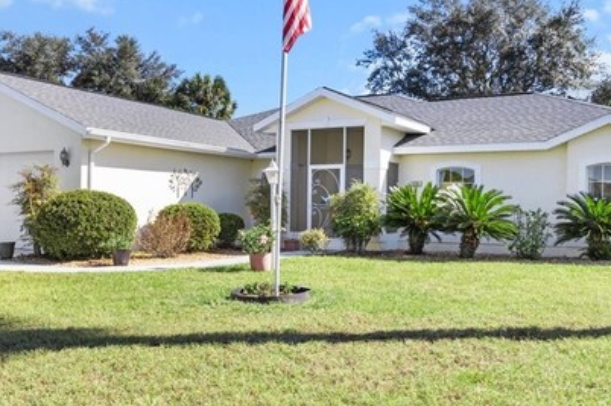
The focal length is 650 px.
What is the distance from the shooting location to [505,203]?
17.3 m

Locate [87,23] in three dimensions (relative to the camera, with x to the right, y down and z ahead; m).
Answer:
(-13.98, -11.48, 41.42)

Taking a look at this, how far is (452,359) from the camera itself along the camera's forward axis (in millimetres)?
5705

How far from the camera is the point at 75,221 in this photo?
14153 millimetres

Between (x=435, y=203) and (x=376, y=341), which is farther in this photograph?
(x=435, y=203)

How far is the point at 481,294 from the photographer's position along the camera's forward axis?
9486 mm

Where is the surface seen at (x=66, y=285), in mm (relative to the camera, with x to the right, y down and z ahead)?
(-3957, 1357, 10575)

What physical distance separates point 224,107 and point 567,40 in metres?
19.6

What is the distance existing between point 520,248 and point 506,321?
29.9 ft

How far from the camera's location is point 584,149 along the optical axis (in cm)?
1627

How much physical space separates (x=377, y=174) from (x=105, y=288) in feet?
30.8

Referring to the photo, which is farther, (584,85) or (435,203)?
(584,85)

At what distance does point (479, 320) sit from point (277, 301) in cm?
263

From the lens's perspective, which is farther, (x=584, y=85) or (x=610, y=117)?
(x=584, y=85)

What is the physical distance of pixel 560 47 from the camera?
3662 centimetres

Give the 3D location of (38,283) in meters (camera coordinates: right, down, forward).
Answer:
(-4.50, 1.36, 10.77)

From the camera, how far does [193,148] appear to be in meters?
18.1

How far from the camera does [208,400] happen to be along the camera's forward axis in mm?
4604

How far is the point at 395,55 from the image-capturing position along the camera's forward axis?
135 feet

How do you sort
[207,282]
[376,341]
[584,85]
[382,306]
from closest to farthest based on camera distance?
[376,341] → [382,306] → [207,282] → [584,85]

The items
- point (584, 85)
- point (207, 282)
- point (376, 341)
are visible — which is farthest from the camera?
point (584, 85)

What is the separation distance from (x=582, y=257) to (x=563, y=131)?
3.33 metres

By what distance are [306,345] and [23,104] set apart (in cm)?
1318
